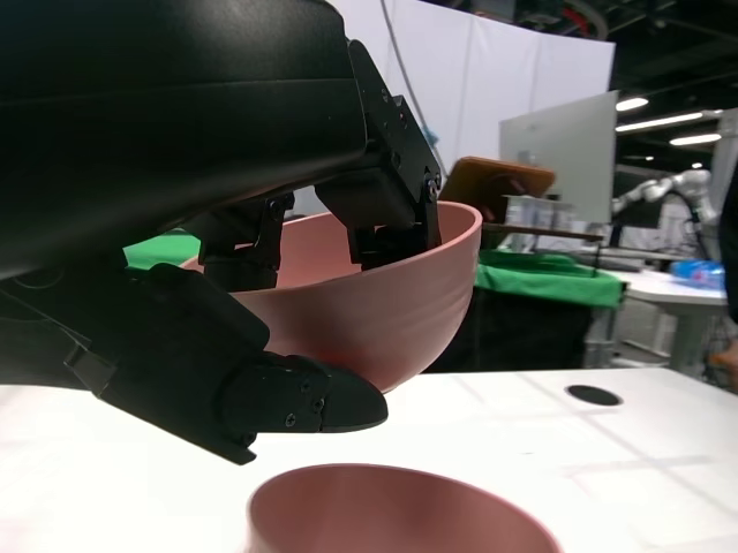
How far away from the viewer does the surface at 255,153 sit? (in centimetres) Round it. Answer: 7 cm
Please tell me the depth of the surface at 127,494 as seen from the camera. (in centimetres) Round it. Answer: 28 cm
i need the depth for the surface at 306,250
(in centimetres) Round it. Answer: 24 cm
From where this photo was taken, how far away is the surface at 336,30? (in centimetres) Round it. Answer: 8 cm
how much deeper in the frame is the surface at 105,424 than the surface at 330,37
(in centimetres) Round it. Answer: 28 cm
Quick one: depth of the surface at 96,332? (in centimetres) Round it. Answer: 8 cm
What's the 3D distance the surface at 255,153 to the surface at 127,494? (in centimetres) Round it. Answer: 30 cm
In the actual world, the surface at 96,332 is how far from the surface at 330,37? (in centimetres) Round it. Answer: 7 cm
